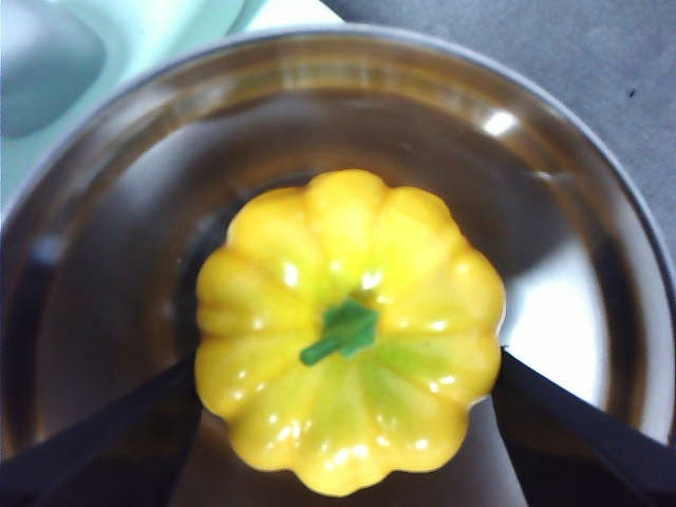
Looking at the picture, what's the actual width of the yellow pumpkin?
2.5 inches

